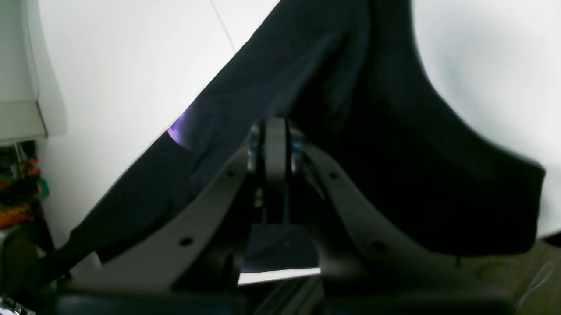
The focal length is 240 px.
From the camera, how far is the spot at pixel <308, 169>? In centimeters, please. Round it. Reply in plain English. From the lens, the spot at pixel <308, 169> is about 9 centimeters away.
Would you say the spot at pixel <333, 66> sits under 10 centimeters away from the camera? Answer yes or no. no
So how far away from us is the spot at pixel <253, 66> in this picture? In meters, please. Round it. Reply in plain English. The camera is separated from the spot at pixel <253, 66> by 0.20 meters.
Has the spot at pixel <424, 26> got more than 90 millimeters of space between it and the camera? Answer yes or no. yes
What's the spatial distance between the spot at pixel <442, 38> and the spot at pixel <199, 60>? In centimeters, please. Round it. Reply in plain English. The distance from the spot at pixel <442, 38> to the spot at pixel <199, 60> is 22 centimeters.
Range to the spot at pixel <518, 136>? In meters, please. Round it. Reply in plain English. The depth of the spot at pixel <518, 136> is 0.13 meters.
